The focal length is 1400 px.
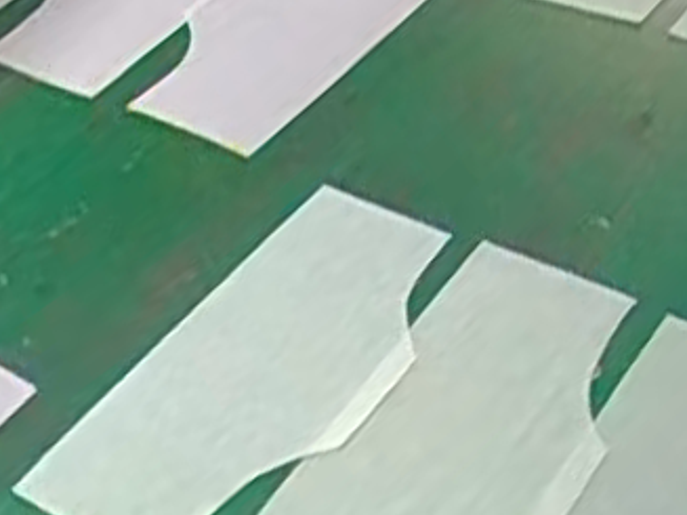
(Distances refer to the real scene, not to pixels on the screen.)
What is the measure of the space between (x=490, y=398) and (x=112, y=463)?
21.0 centimetres

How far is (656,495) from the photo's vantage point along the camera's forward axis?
2.331 feet

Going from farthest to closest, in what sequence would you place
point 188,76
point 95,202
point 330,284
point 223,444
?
point 188,76
point 95,202
point 330,284
point 223,444

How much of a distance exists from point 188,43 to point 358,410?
0.405 m

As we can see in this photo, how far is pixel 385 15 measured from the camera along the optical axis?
1.058 meters

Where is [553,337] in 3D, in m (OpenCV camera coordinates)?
(0.120, 0.046, 0.796)

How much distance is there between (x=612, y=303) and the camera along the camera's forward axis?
31.83 inches

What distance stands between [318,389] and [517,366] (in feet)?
0.371

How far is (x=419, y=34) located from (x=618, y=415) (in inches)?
15.33

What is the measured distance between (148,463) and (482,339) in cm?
20.0

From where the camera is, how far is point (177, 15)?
43.56 inches

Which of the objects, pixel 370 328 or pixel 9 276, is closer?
pixel 370 328

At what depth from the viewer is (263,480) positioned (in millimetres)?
750

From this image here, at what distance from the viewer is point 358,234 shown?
88.0 centimetres

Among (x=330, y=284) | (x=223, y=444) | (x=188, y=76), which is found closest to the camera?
(x=223, y=444)

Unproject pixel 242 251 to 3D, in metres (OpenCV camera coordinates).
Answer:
(-0.063, -0.004, 0.876)

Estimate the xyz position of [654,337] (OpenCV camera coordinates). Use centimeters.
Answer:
(17.5, 4.5, 78.4)

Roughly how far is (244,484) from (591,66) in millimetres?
436

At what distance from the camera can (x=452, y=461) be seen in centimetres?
73.2

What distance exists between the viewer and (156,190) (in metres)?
0.945

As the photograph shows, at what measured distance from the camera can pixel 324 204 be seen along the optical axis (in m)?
0.903

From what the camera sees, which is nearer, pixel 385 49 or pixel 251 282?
pixel 251 282

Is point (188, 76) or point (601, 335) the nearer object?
point (601, 335)
